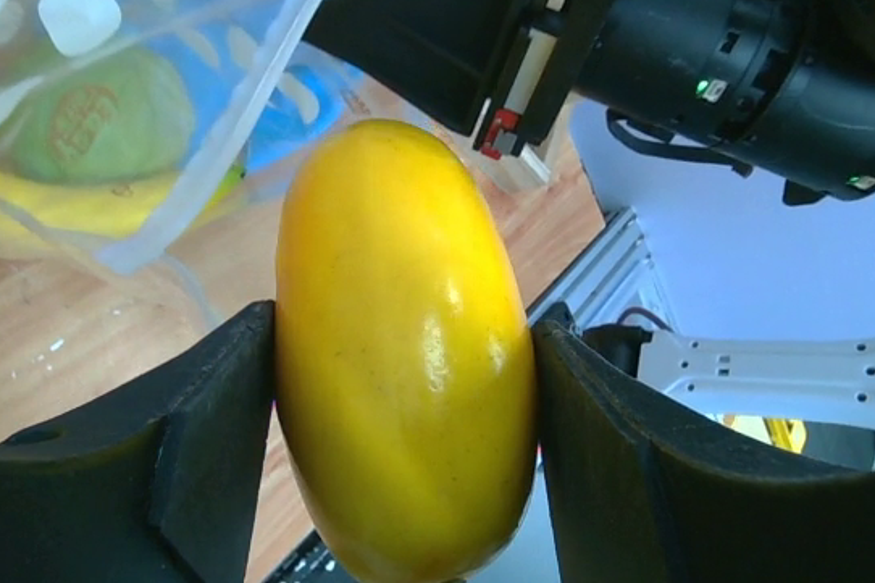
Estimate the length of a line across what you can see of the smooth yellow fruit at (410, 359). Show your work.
Physical span ~ 5.2 cm
Edges: (276, 359), (533, 359)
Span in pixels = 533 - 276 = 257 px
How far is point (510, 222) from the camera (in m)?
0.662
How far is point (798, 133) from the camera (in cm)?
19.3
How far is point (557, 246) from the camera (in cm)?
71.5
